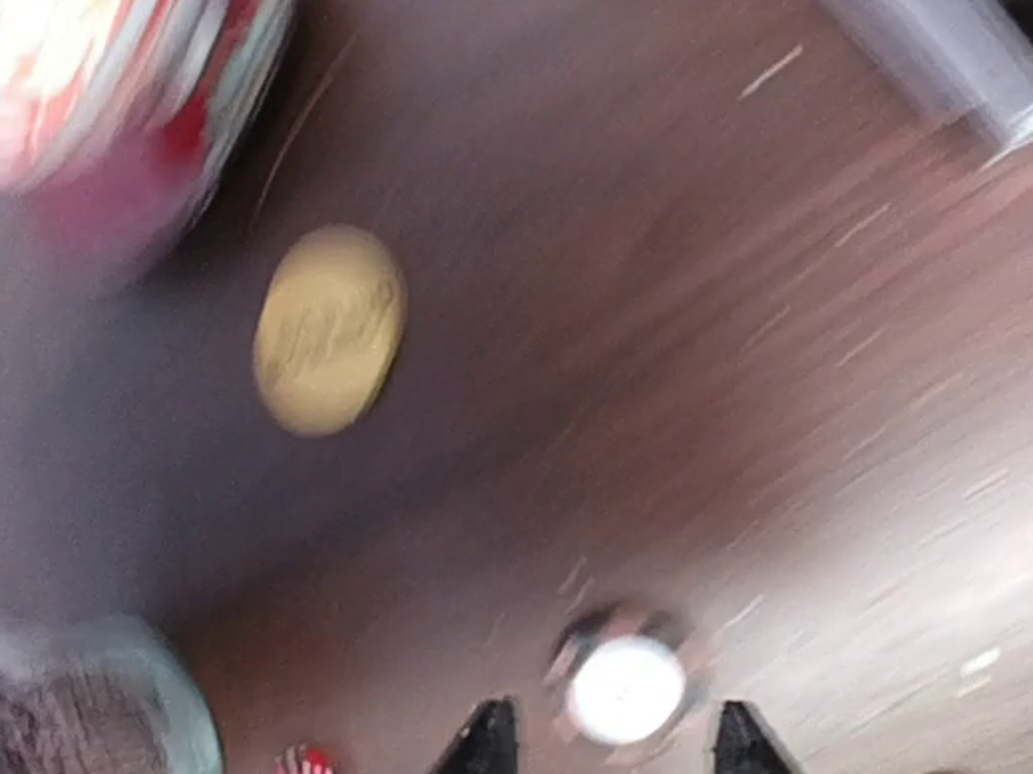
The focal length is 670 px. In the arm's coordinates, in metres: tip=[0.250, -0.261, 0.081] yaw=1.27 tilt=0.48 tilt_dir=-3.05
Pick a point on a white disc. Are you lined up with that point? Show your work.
White disc: at (627, 689)
Where the gripper would land: (672, 598)
Error right in the image: about -0.010 m
Error up in the image: about -0.024 m
Image right, in the arm's axes = (cos(yaw), sin(yaw)) = (cos(1.27), sin(1.27)) = (0.296, 0.955)
Image up, in the arm's axes = (-sin(yaw), cos(yaw)) = (-0.955, 0.296)
Move = error right * image right + error up * image up = -0.010 * (0.296, 0.955) + (-0.024) * (-0.955, 0.296) = (0.020, -0.017) m
Goal = tip + move = (0.250, -0.261) + (0.020, -0.017) = (0.270, -0.278) m
Length of the move = sqrt(0.020^2 + (-0.017)^2) = 0.026 m
Lined up (within 0.02 m)? 0.026 >= 0.02, so no
